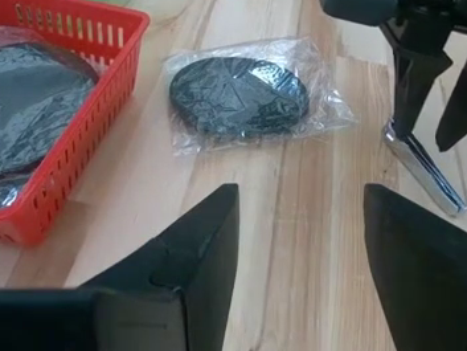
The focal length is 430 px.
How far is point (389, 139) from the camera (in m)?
0.297
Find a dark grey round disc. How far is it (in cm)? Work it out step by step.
Pixel: (237, 97)
Edges: (169, 97), (307, 97)
Size in pixels = 307 − 169 = 138 px
Actual size ≈ 9.7 cm
Distance from the camera = focal length × actual size / size in pixels = 430 × 9.7 / 138 = 30.2 cm
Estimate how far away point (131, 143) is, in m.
0.272
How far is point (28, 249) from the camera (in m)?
0.217
